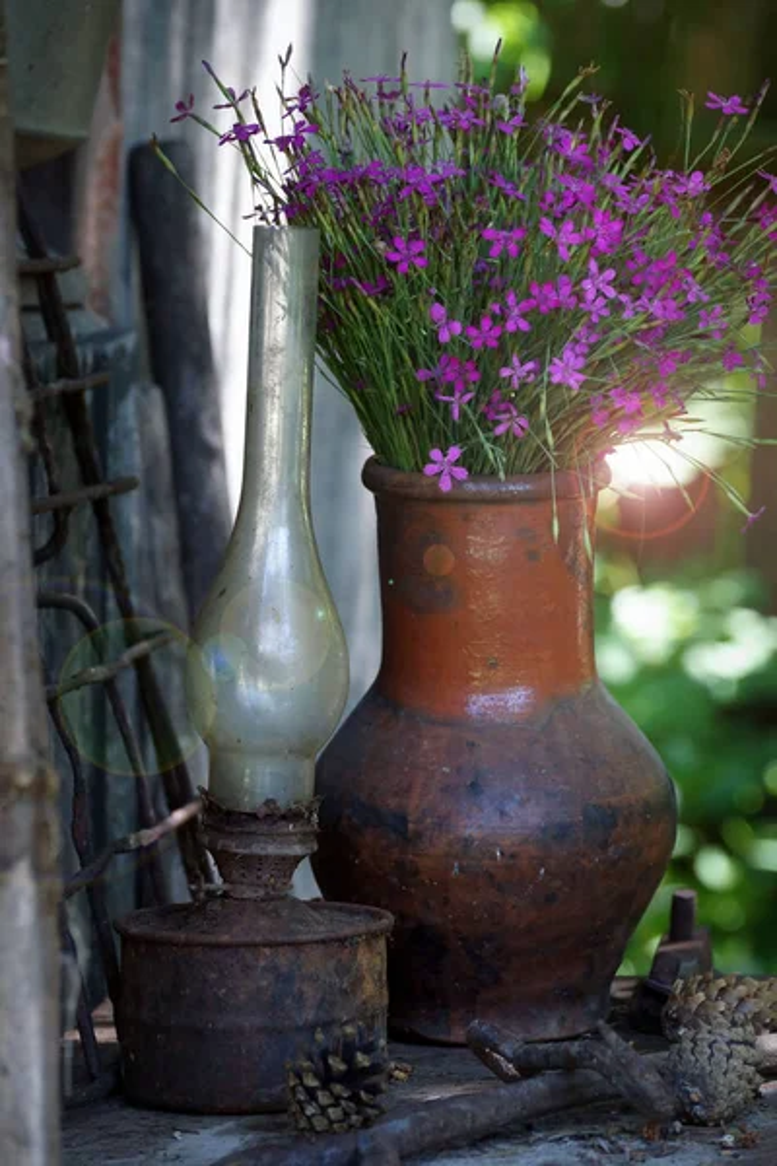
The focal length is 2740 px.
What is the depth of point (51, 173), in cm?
169.5
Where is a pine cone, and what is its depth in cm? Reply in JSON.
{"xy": [338, 1081], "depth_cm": 116.3}
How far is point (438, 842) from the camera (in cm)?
129.2
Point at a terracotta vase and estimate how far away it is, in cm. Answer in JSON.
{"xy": [490, 768], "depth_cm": 130.5}
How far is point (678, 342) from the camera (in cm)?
129.9
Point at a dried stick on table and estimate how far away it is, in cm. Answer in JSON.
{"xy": [436, 1124], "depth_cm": 115.1}
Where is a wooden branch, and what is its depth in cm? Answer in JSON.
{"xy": [577, 1056], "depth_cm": 117.4}
